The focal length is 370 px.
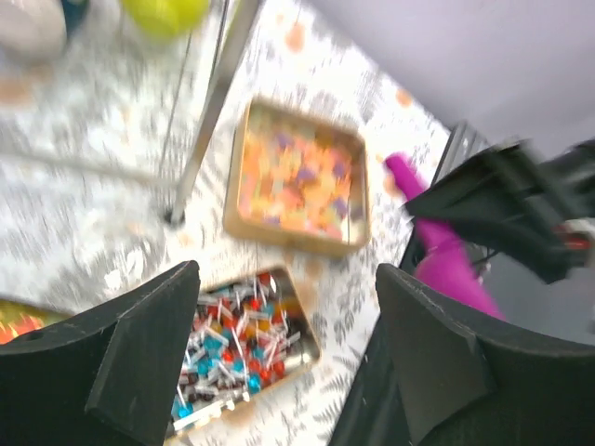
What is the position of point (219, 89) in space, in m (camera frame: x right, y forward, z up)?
(-0.044, 0.227, 0.085)

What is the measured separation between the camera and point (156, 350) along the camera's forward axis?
10.4 centimetres

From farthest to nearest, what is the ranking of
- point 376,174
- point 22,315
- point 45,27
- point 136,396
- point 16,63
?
point 376,174
point 16,63
point 45,27
point 22,315
point 136,396

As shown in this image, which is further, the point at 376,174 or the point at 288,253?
the point at 376,174

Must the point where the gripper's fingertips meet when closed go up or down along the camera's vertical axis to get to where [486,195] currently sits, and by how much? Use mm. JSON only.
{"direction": "up", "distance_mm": 42}

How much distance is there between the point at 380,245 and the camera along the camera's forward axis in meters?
0.549

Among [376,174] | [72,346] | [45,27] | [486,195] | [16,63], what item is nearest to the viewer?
[72,346]

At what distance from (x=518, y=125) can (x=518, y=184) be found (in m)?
0.549

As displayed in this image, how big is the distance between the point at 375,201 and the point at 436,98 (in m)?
0.321

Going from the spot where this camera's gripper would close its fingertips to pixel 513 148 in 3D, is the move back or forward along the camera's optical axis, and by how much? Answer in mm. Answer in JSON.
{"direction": "forward", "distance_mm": 126}

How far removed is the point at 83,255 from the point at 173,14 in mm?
285

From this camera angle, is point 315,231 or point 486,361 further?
point 315,231

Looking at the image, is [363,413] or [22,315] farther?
[363,413]

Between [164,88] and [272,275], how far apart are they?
0.287 metres

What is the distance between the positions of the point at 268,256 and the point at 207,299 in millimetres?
102

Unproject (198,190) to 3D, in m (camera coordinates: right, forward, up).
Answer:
(-0.114, 0.453, 0.044)

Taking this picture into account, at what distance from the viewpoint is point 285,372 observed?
16.14 inches

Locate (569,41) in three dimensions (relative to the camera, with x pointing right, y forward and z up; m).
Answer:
(0.446, 0.576, 0.296)

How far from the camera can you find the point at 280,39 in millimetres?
617

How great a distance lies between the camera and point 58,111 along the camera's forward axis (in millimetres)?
413

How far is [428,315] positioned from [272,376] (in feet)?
1.116

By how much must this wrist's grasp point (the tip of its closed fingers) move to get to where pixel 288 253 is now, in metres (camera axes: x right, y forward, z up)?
(-0.001, 0.326, -0.017)

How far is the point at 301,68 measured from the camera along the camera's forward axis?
0.614m

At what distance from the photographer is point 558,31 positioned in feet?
1.879

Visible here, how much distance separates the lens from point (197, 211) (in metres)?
0.443

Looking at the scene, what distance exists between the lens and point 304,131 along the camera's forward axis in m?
0.535

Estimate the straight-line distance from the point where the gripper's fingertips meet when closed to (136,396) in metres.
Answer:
0.074
